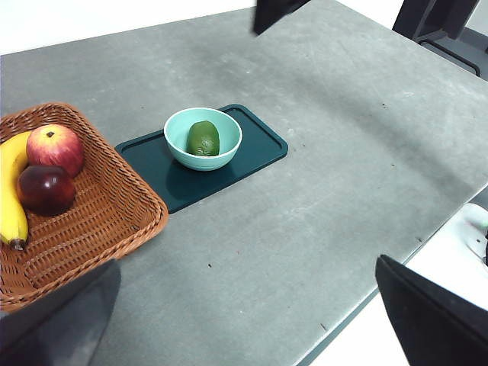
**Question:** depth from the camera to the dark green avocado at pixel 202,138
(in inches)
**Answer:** 21.3 in

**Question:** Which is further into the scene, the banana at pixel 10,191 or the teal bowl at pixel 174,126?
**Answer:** the teal bowl

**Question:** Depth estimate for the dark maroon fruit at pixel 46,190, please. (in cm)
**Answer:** 42.0 cm

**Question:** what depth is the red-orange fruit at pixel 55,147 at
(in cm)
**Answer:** 45.3 cm

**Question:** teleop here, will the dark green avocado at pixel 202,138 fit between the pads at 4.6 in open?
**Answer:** yes

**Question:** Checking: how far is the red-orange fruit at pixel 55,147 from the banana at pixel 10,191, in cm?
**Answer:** 7.5 cm

